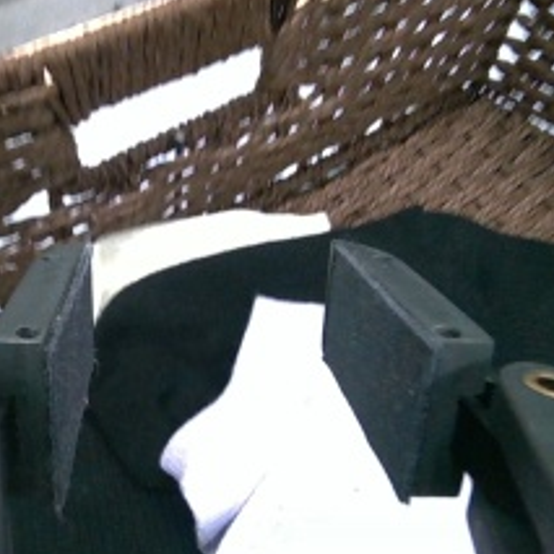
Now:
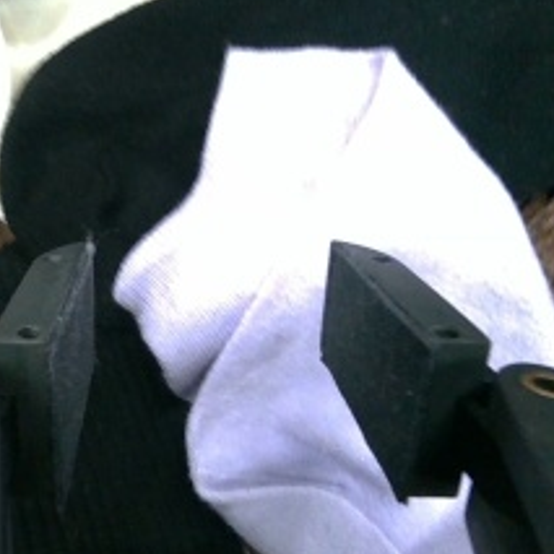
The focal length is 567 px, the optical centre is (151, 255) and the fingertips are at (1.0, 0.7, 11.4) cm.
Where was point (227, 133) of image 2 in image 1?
[252, 354]
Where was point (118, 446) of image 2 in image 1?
out of view
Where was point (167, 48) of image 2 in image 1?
[213, 290]
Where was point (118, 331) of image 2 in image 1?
[159, 491]
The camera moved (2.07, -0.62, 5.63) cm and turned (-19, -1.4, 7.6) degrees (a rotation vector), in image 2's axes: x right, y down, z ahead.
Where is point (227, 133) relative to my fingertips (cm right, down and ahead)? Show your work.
In image 1: (252, 354)
Lens distortion: small
With the camera's turn undone = (252, 354) rotated by (19, 1.4, -7.6) degrees = (266, 149)
Shift in x = 266 − 227 = 39 px
Pixels from centre = 266 − 151 = 115 px
Depth = (focal length × move right − pixels from centre × move ahead) ÷ shift = (567 × 2.07 − 115 × 5.63) ÷ 39 = (1173.69 − 647.45) ÷ 39 = 526.24 ÷ 39 = 13.5 cm
Right of the camera = (x − centre x) × depth ÷ focal length = (227 − 151) × 13.5 ÷ 567 = 1.8 cm
Down from the camera = (y − centre y) × depth ÷ focal length = (133 − 255) × 13.5 ÷ 567 = -2.9 cm
Offset = (right, down, depth) − fingertips = (1.8, -2.9, 13.5) − (1.0, 0.7, 11.4) = (0.8, -3.6, 2.1) cm
If I closed now, would that point be between the fingertips? no
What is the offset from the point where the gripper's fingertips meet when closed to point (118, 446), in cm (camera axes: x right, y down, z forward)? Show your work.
In image 1: out of view, so can't triangulate
Depth by eye ≈ 13.0 cm
Right of the camera = (x − centre x) × depth ÷ focal length = (118 − 151) × 13.0 ÷ 567 = -0.8 cm
Down from the camera = (y − centre y) × depth ÷ focal length = (446 − 255) × 13.0 ÷ 567 = 4.4 cm
Offset = (right, down, depth) − fingertips = (-0.8, 4.4, 13.0) − (1.0, 0.7, 11.4) = (-1.8, 3.7, 1.6) cm
If I closed now, would that point be between the fingertips? no
